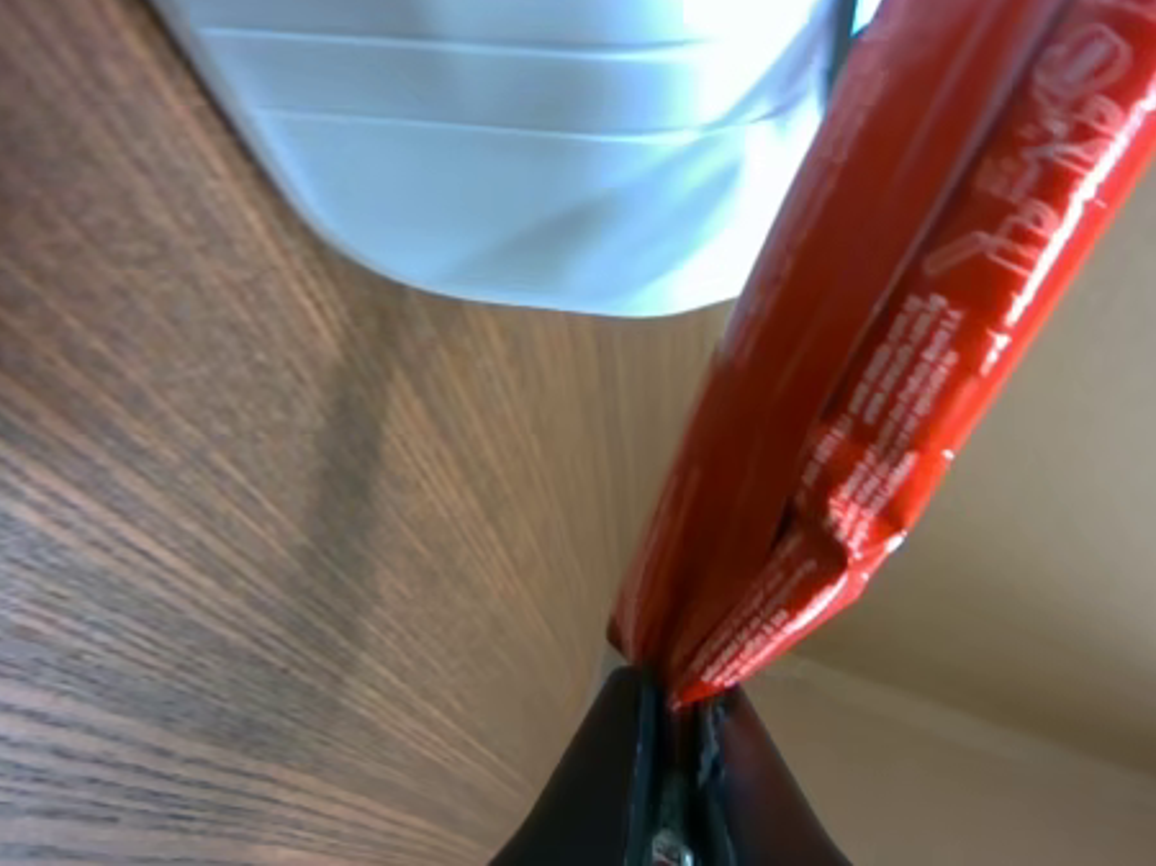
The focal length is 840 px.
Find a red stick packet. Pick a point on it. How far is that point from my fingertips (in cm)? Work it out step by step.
Where the fingertips would meet: at (673, 707), depth ≈ 9.5 cm
Red stick packet: at (1033, 55), depth ≈ 6.1 cm
Ahead = object depth - fingertip depth = 6.1 - 9.5 = -3.4 cm
Right of the fingertips ≈ 2.7 cm
Down from the fingertips ≈ -6.1 cm
Straight-line distance = √(ahead² + right² + down²) = √((-3.4)² + 2.7² + (-6.1)²) = 7.5 cm
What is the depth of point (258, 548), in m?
0.122
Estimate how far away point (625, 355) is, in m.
0.291
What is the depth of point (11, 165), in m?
0.073
